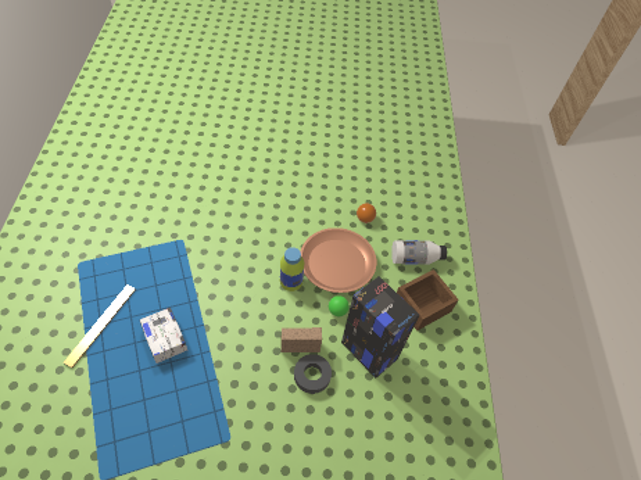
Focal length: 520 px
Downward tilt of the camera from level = 54°
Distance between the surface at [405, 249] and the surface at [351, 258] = 0.112 m
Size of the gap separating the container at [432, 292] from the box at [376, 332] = 0.071 m
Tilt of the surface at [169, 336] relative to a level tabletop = 0°
